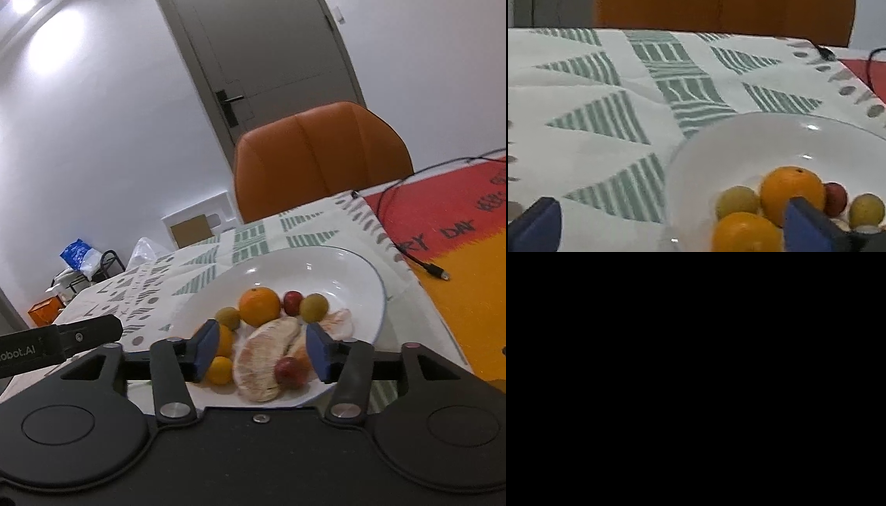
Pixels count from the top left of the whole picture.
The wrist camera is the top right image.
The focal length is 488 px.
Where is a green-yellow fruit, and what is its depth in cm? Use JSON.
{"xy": [739, 198], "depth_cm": 28.5}
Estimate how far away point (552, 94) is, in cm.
39.5
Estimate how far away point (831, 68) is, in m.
0.507
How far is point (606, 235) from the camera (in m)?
0.277
